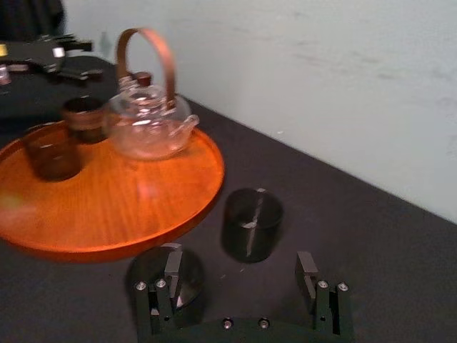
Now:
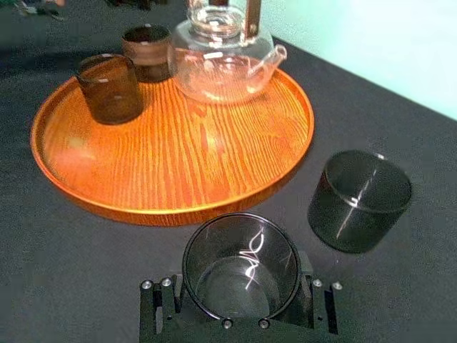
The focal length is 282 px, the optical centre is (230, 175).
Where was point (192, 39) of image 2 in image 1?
[123, 110]
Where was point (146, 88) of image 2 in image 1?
[84, 149]
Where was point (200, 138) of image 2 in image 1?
[133, 188]
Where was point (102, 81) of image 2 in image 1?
[44, 145]
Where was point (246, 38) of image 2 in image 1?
[167, 109]
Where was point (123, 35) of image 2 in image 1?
[62, 106]
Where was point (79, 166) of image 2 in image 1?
[24, 218]
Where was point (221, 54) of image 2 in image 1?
[147, 121]
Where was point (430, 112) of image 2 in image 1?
[308, 157]
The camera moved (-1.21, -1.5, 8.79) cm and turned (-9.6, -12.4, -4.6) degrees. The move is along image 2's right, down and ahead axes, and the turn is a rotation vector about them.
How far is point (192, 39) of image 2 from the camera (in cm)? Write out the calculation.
Match in image 1: (123, 110)
Lens distortion: small
Without the rotation = (123, 110) rotated by (9.6, 12.4, 4.6) degrees = (192, 57)
Disparity in y = 57 − 39 = 18 px
Pixels from centre = 57 − 175 = -118 px
Depth = (focal length × move down − pixels from centre × move ahead) / disparity = (282 × (-1.5) − (-118) × 8.79) / 18 = (-423 − (-1037.22)) / 18 = 614.22 / 18 = 34.1 cm
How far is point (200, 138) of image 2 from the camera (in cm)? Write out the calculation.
Match in image 1: (133, 188)
Lens distortion: small
Without the rotation = (133, 188) rotated by (9.6, 12.4, 4.6) degrees = (198, 136)
Disparity in x = 198 − 200 = -2 px, too small to triangulate
Depth by eye ≈ 32.5 cm
